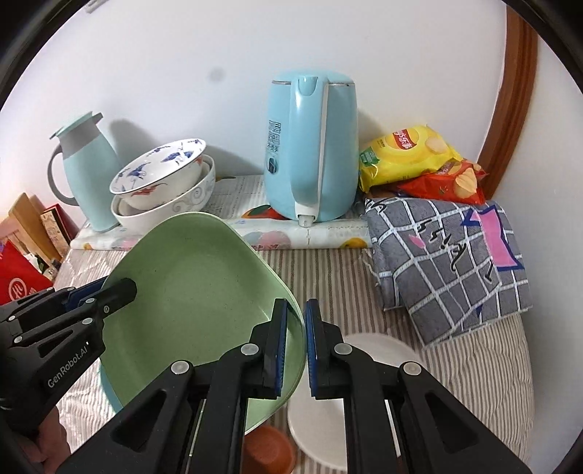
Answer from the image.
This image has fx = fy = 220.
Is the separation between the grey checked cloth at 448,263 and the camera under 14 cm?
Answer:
nope
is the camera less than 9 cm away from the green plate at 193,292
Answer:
nope
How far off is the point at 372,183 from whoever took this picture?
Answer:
32.3 cm
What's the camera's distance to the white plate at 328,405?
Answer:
16.5 cm
